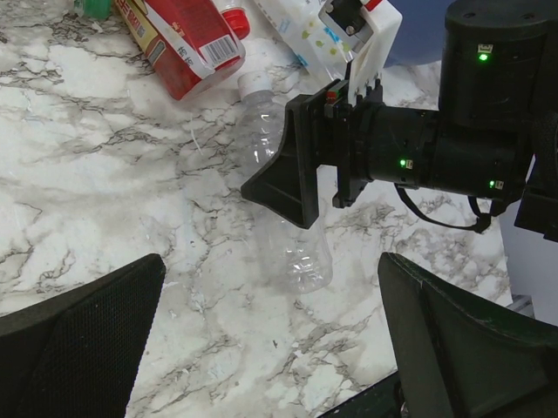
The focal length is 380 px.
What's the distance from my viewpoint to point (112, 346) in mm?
104
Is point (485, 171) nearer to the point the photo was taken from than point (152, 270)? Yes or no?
no
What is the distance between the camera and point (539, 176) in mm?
206
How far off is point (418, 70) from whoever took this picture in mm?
582
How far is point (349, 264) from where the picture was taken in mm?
452
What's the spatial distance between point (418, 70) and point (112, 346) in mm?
601
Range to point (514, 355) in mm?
64
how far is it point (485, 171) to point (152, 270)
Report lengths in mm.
206
